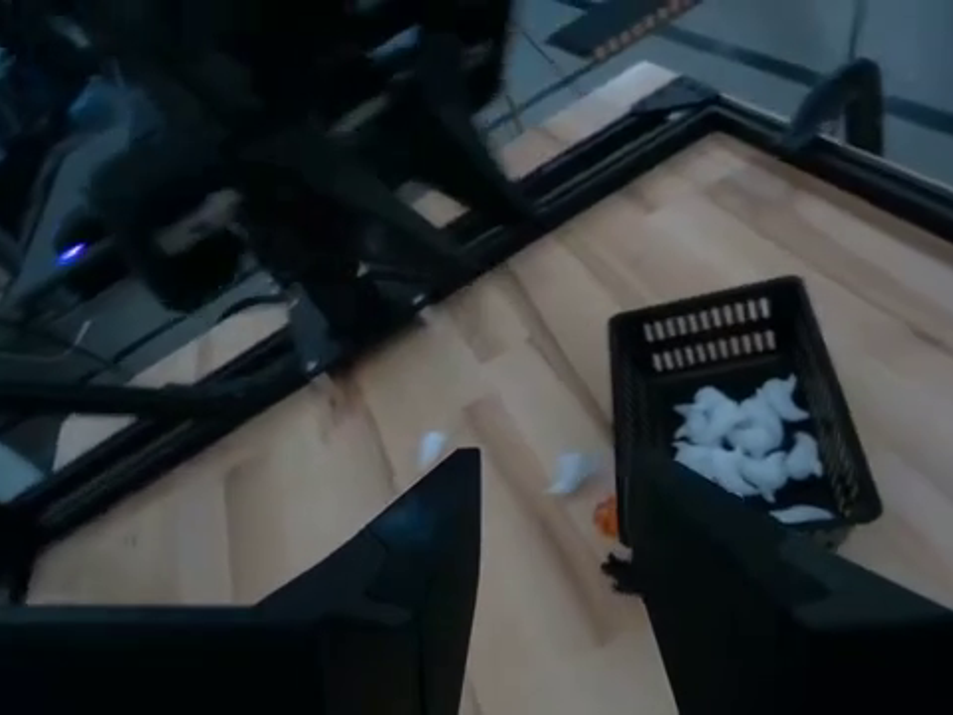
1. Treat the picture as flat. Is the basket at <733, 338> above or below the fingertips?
above
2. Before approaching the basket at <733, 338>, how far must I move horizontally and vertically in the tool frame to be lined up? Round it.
14 cm right, then 7 cm down
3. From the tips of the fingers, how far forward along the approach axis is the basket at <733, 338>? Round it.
28 cm
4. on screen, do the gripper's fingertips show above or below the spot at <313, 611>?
above
